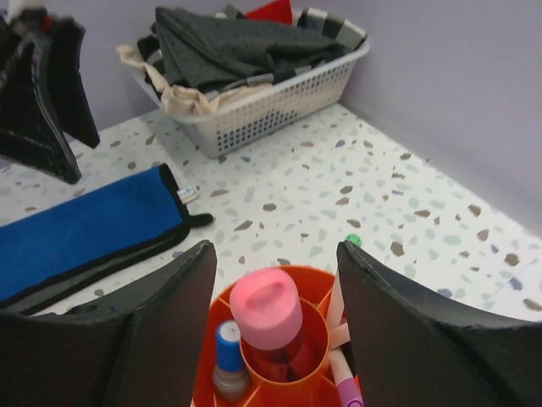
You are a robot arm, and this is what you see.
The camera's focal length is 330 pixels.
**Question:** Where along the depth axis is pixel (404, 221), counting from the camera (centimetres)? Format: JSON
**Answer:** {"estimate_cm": 43.0}

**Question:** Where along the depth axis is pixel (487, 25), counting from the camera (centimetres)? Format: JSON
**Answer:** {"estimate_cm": 37.6}

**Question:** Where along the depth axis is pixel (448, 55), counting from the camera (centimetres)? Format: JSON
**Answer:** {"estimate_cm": 43.3}

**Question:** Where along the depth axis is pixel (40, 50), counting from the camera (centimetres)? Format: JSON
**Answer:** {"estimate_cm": 23.2}

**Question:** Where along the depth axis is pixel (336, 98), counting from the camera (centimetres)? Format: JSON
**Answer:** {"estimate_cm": 60.1}

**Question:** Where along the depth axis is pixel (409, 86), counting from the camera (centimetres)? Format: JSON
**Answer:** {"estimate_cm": 50.8}

